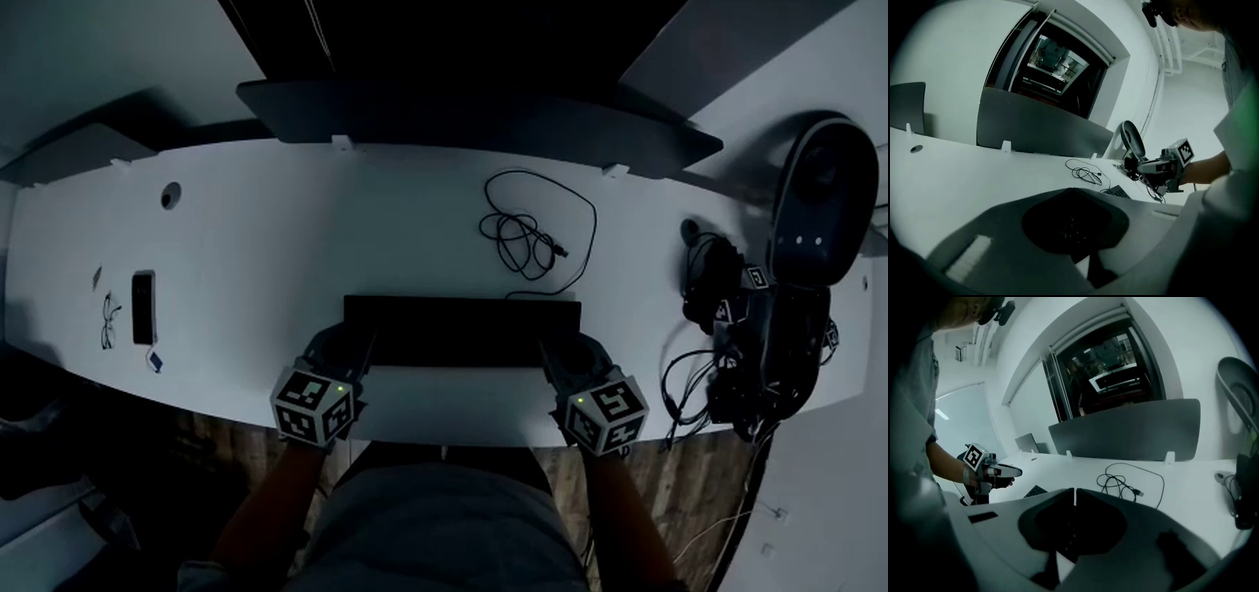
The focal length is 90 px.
Operator: Compute the norm of the vector from the keyboard at <1116, 192> to the surface at <1087, 124>.
[A] 0.370 m [B] 0.264 m
Robot: [A]
Operator: At what distance from the camera does the keyboard at <1116, 192> appear?
[A] 0.549 m [B] 0.321 m
Robot: [B]
Operator: Identify whichever of the surface at <1065, 66> and the surface at <1087, 124> lies farther from the camera.
[A] the surface at <1065, 66> [B] the surface at <1087, 124>
Robot: [A]
Operator: Is the surface at <1016, 125> farther from the camera than the surface at <1109, 100>, or is it the other way around?
[A] the surface at <1109, 100> [B] the surface at <1016, 125>
Robot: [A]
Operator: I'd like the distance from the camera to the surface at <1135, 122>.
[A] 2.165 m [B] 0.208 m [C] 0.991 m [D] 0.454 m
Robot: [C]
